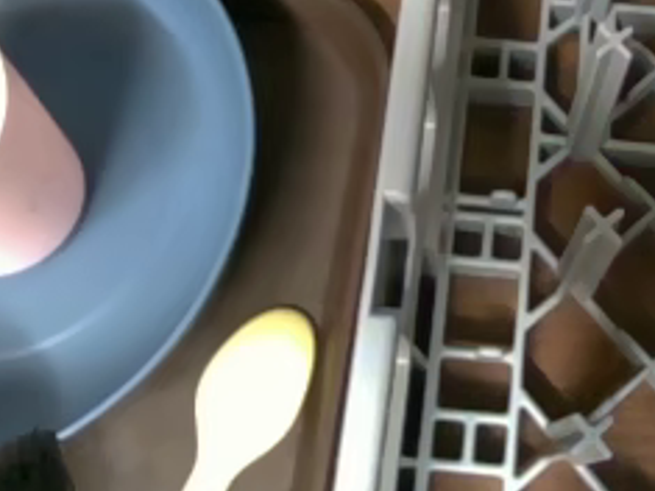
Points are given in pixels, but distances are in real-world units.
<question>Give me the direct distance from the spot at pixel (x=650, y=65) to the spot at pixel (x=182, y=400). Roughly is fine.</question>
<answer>200 millimeters</answer>
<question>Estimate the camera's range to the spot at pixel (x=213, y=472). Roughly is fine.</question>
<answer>313 millimeters</answer>
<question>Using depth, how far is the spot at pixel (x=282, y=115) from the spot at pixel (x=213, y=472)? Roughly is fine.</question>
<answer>127 millimeters</answer>
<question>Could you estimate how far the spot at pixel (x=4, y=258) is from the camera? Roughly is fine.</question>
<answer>317 millimeters</answer>
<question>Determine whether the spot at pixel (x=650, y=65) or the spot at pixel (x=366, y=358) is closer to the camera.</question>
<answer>the spot at pixel (x=366, y=358)</answer>
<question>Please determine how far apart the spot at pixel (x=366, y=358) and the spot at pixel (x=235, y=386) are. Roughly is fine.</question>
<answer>107 millimeters</answer>
